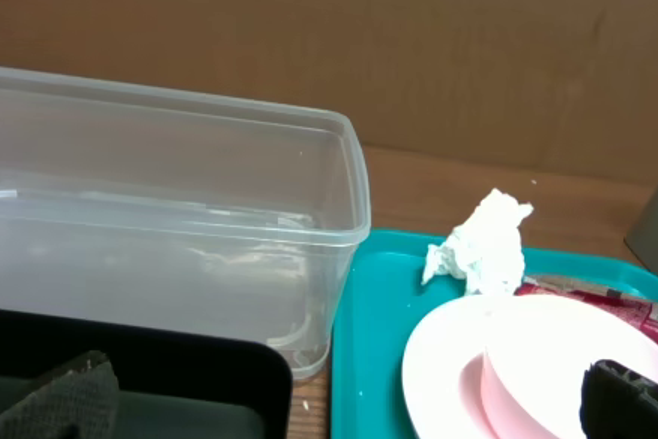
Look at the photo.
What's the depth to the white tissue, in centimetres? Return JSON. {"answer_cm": 40.6}
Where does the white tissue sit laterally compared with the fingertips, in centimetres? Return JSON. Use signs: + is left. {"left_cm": -10.5}
